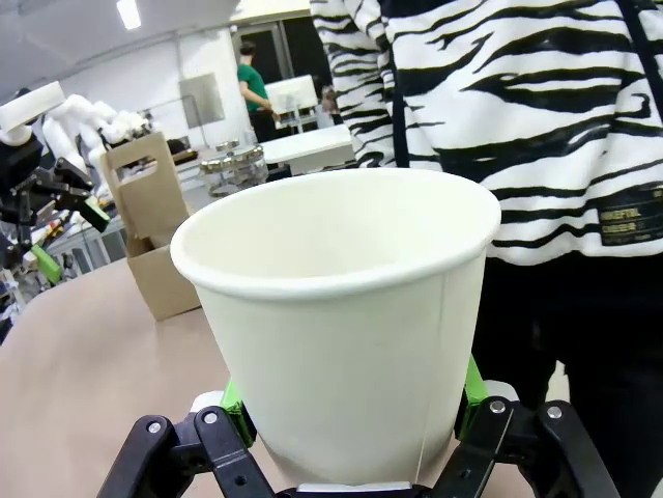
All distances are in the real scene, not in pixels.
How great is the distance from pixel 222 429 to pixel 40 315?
0.690 m

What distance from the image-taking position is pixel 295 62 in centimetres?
581.1

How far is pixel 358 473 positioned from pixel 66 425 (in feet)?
1.177

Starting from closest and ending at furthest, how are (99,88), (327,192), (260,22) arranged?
1. (327,192)
2. (99,88)
3. (260,22)

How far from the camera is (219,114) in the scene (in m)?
5.657

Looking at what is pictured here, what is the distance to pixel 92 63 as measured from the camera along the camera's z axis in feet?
15.052

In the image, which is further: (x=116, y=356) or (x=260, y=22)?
(x=260, y=22)

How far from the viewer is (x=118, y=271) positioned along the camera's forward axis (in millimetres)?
652

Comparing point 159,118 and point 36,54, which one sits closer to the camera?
point 36,54

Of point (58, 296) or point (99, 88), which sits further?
point (99, 88)

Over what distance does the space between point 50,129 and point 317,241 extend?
208.8 centimetres

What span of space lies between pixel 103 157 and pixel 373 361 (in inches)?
18.69

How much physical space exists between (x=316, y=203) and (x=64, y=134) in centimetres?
209.7

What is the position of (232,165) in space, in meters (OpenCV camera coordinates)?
(-0.124, -0.116, 0.455)

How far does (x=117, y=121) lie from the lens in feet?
5.864

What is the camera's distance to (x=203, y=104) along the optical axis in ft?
18.061

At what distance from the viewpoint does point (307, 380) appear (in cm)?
8.1

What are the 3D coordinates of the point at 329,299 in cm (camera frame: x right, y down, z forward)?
(0.0, 0.7, 6.8)

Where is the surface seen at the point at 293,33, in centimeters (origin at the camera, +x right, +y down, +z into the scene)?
(-63.7, -381.2, 562.4)

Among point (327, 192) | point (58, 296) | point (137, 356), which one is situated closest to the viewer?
point (327, 192)

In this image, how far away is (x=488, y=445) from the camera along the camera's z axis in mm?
81

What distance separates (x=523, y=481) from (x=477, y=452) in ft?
0.519

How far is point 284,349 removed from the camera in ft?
0.253
